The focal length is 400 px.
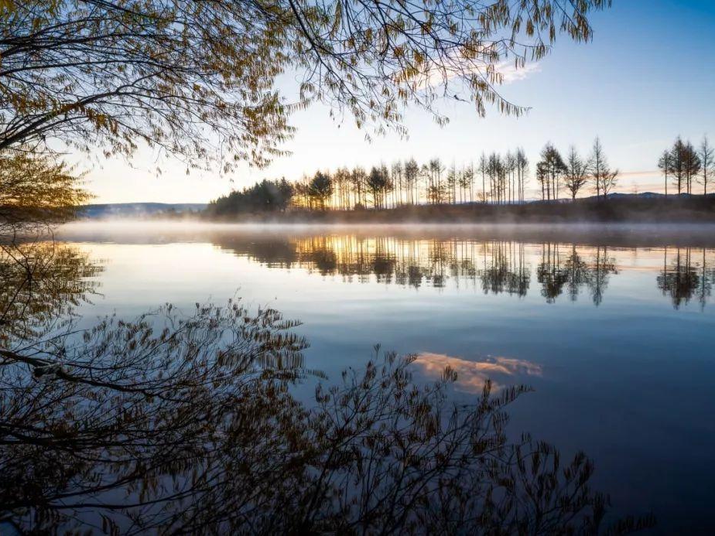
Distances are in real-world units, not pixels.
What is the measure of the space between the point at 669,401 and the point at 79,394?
7147mm

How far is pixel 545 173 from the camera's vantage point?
7528 centimetres

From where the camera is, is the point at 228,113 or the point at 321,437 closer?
the point at 321,437

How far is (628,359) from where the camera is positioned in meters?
6.07

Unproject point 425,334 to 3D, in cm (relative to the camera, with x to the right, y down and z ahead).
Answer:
(134, 129, 771)

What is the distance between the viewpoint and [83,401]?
4.92 meters

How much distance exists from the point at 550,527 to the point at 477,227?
6529 cm

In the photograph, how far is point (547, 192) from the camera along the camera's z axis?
7782 centimetres

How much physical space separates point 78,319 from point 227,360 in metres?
4.89

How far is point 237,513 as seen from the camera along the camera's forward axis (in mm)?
3006

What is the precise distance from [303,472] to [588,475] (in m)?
2.45

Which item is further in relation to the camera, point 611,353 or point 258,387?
point 611,353

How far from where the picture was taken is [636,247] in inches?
947

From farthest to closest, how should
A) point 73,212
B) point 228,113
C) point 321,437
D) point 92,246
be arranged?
1. point 92,246
2. point 73,212
3. point 228,113
4. point 321,437

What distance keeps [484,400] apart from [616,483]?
1.68m

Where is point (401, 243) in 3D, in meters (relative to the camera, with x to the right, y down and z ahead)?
(3.71, -2.01, 32.78)

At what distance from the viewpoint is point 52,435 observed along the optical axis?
13.6ft

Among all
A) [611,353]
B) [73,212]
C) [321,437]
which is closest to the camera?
[321,437]

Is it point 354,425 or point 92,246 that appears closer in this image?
point 354,425

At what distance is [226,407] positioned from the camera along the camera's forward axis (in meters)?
4.69

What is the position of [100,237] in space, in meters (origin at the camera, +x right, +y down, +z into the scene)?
(-34.75, -4.07, 56.73)

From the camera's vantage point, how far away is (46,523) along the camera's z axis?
9.73 feet

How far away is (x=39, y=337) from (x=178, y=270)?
37.7 feet
